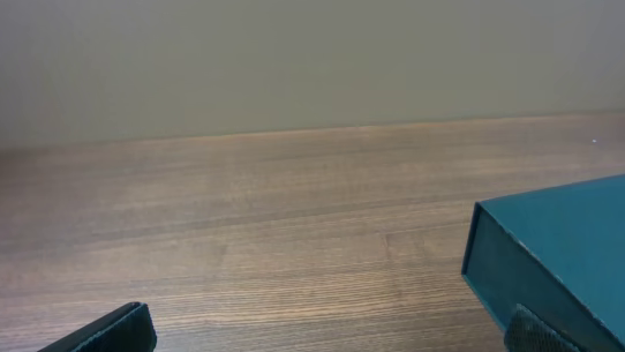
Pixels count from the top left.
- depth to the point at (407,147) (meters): 0.549
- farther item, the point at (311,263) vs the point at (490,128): point at (490,128)
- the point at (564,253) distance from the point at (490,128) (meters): 0.400
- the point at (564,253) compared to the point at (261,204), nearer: point at (564,253)
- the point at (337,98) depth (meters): 0.605
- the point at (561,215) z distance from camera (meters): 0.263
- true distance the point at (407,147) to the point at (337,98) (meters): 0.141
